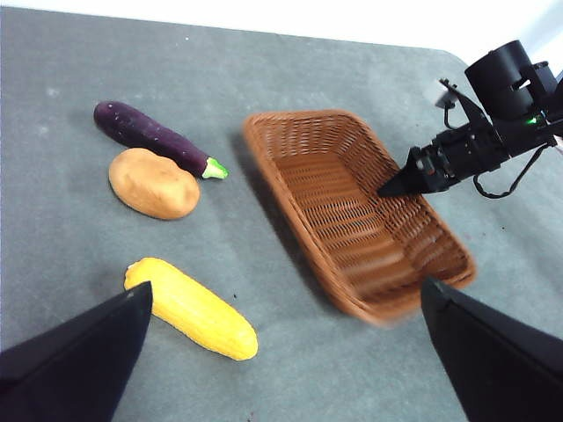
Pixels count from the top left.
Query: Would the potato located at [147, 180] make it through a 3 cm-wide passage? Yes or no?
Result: no
